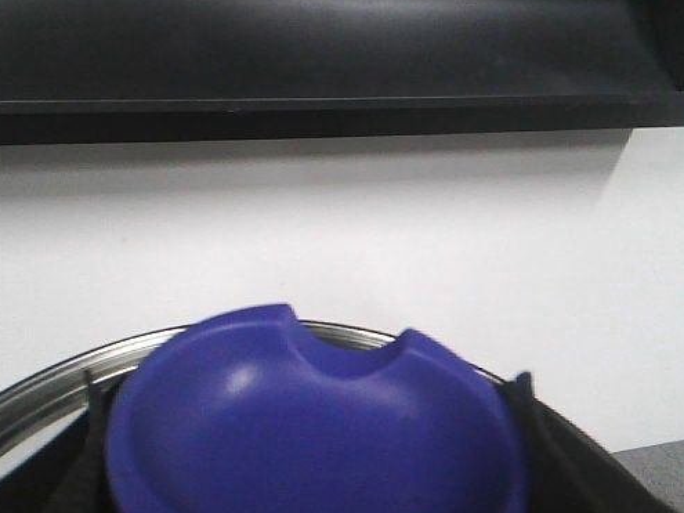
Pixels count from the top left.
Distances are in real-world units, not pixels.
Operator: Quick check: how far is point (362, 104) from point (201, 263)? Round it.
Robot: Somewhere around 0.15 meters.
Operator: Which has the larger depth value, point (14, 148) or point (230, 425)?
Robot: Point (14, 148) is further.
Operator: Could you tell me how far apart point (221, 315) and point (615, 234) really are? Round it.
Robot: 0.49 meters or so.
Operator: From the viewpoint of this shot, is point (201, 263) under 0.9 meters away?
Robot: Yep
